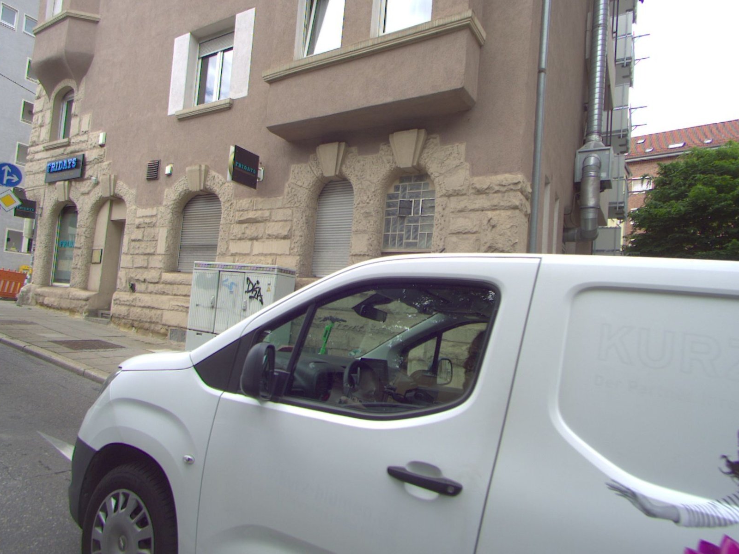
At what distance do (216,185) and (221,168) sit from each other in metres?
0.36

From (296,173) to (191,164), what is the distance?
3.03 m

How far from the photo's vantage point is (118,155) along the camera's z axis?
11384 millimetres

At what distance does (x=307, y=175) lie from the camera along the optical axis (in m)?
8.14

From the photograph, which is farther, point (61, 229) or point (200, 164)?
point (61, 229)

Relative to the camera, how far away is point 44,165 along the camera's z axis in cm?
1323

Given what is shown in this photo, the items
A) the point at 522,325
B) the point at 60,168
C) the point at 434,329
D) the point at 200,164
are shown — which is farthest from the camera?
the point at 60,168

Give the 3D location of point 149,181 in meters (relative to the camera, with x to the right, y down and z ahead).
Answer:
(-5.12, -2.15, 10.59)

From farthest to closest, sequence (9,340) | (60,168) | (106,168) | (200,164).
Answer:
1. (60,168)
2. (106,168)
3. (200,164)
4. (9,340)

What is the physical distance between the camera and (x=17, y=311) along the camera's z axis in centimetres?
1150

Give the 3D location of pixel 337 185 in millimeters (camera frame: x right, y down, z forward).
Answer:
(-563, -1559, 8139)

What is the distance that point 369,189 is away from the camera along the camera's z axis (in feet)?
24.4

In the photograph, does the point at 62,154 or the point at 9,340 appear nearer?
the point at 9,340

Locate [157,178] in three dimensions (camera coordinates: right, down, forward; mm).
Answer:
(-4854, -2154, 10395)

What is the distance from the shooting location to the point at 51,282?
42.4 feet

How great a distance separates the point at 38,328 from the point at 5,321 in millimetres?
1046

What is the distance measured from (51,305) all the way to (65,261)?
1510 millimetres

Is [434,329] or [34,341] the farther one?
[34,341]

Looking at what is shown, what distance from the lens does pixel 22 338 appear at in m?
8.05

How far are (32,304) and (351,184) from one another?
10686 millimetres

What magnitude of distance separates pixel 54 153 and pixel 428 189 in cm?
1171

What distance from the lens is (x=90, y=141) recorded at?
475 inches

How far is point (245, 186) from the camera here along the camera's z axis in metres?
8.49
